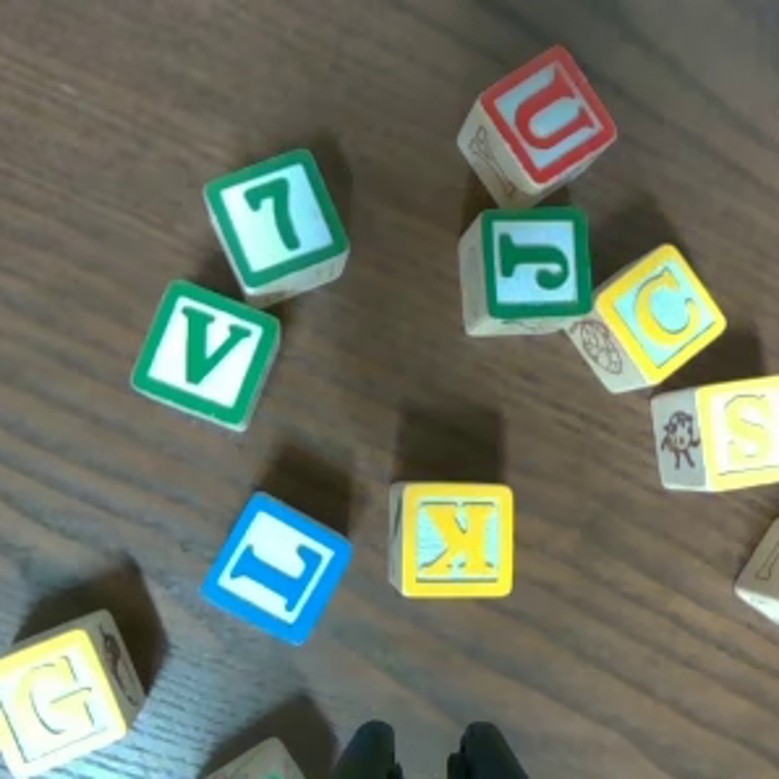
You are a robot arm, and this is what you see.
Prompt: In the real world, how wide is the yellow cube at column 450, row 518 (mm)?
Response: Maybe 33 millimetres.

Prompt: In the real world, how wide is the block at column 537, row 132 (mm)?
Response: Maybe 39 millimetres.

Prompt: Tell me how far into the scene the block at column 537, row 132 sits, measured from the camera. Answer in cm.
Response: Around 23.0 centimetres.

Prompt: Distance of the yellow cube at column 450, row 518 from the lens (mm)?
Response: About 226 millimetres.

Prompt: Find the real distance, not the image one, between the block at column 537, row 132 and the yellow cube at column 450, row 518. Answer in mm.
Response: 108 millimetres or so.

